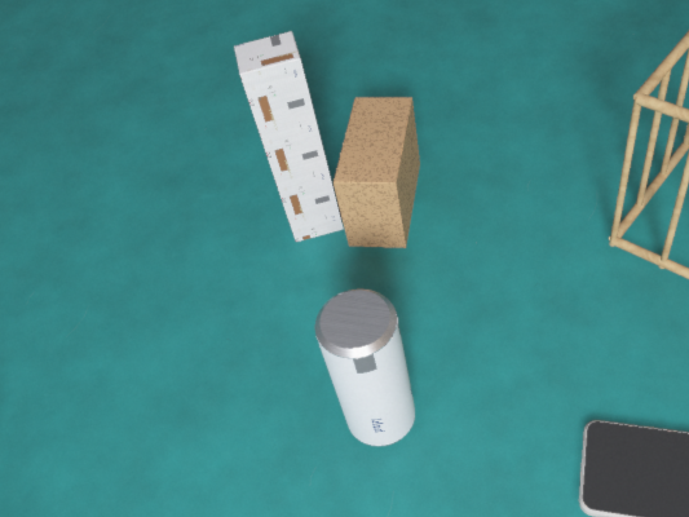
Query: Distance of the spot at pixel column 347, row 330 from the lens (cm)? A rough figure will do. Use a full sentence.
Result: The estimated depth of the spot at pixel column 347, row 330 from the camera is 48 cm.
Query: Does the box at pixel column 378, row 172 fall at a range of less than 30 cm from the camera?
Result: No.
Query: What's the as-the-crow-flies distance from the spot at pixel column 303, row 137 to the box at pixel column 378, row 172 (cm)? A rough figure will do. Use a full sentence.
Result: Taking depth into account, the spot at pixel column 303, row 137 and the box at pixel column 378, row 172 are 7 cm apart.
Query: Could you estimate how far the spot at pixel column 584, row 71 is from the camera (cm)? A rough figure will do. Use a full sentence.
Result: In this image, the depth of the spot at pixel column 584, row 71 is roughly 80 cm.
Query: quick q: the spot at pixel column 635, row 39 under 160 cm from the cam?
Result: Yes.
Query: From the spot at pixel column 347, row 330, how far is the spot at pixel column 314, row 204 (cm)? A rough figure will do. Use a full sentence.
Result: The spot at pixel column 347, row 330 and the spot at pixel column 314, row 204 are 23 cm apart.
